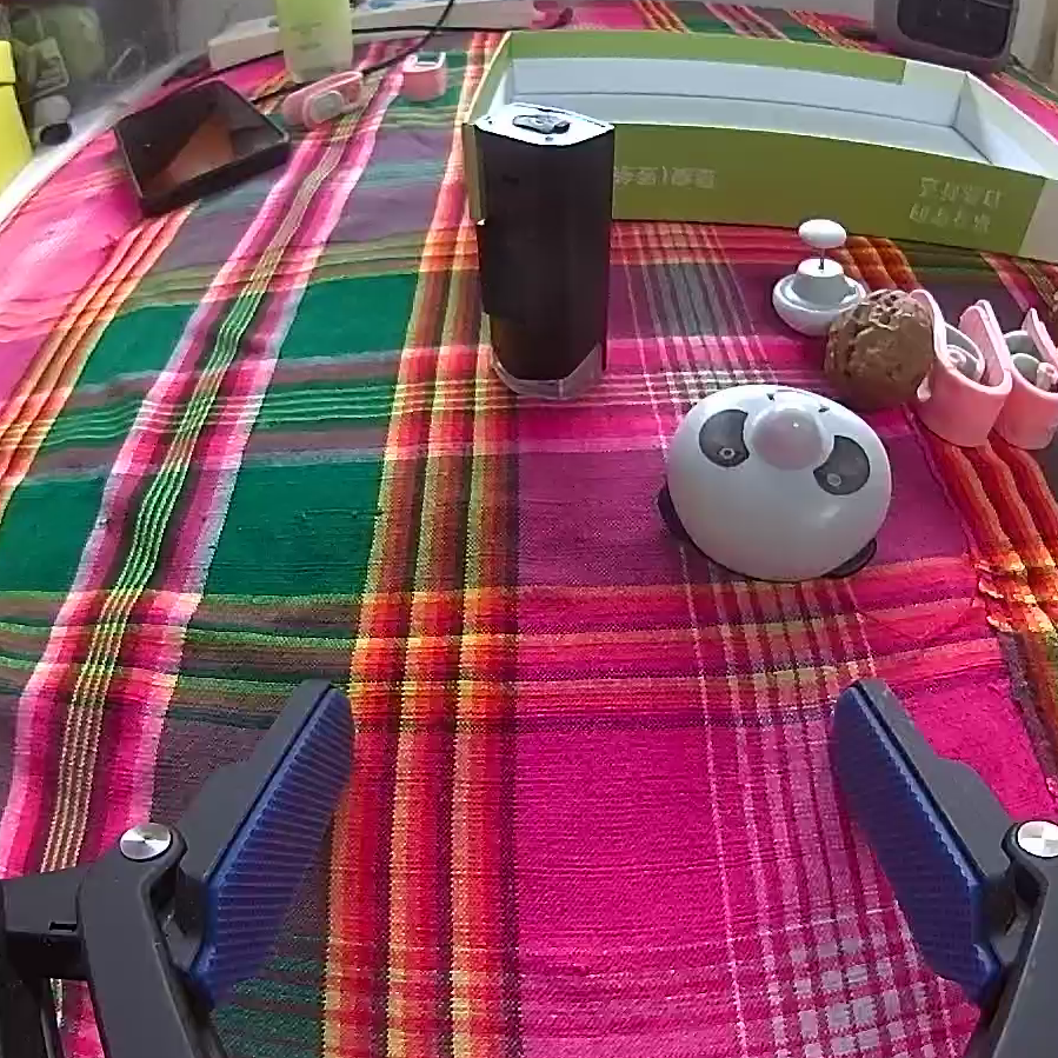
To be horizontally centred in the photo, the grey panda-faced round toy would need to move left.
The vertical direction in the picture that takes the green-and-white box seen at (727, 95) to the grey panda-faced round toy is down.
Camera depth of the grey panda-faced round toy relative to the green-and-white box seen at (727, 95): closer.
